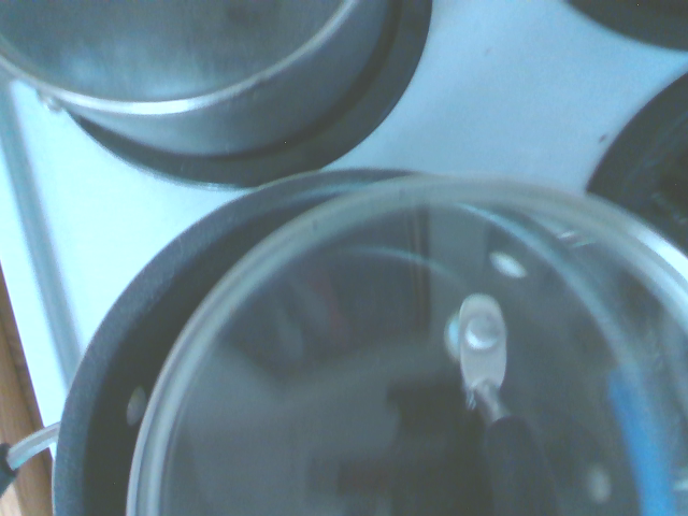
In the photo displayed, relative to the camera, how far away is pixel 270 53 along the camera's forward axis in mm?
217

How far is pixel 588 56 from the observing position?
1.039 ft

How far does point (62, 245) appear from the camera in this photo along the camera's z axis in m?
0.316

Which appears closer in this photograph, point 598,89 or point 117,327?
point 117,327

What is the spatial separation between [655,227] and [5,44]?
28.1 cm

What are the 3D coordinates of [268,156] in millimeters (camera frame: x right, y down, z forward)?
(-37, -45, 310)

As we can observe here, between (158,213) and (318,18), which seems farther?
(158,213)

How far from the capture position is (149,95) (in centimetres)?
21.7

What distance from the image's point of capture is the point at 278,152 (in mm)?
308

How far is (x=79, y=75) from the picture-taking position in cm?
21.8

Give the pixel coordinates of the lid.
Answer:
(431, 354)

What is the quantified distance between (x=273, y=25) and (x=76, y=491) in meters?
0.156

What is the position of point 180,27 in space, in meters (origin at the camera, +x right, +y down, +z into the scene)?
(-0.055, -0.074, 0.218)

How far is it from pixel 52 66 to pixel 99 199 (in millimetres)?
107

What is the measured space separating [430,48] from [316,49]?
117 mm

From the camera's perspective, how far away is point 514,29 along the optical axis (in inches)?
12.49

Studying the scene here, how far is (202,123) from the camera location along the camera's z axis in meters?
0.235
